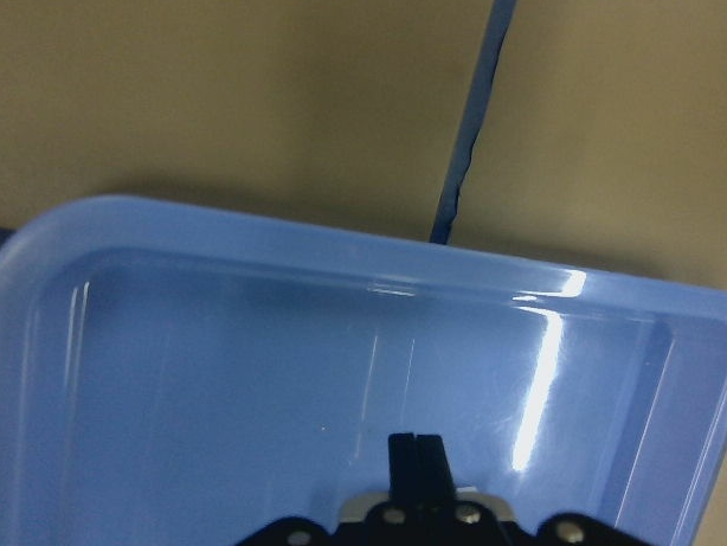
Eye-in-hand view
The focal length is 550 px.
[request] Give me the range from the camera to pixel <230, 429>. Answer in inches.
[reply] About 8.4 in.
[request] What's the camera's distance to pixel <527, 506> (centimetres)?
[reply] Approximately 28.6 cm.
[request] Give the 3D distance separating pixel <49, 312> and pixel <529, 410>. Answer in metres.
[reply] That's roughly 0.213 m.
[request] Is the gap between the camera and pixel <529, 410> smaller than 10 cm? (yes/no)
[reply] no
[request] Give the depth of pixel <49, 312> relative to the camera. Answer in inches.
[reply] Looks like 6.5 in.
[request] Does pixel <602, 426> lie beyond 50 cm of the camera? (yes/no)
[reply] no
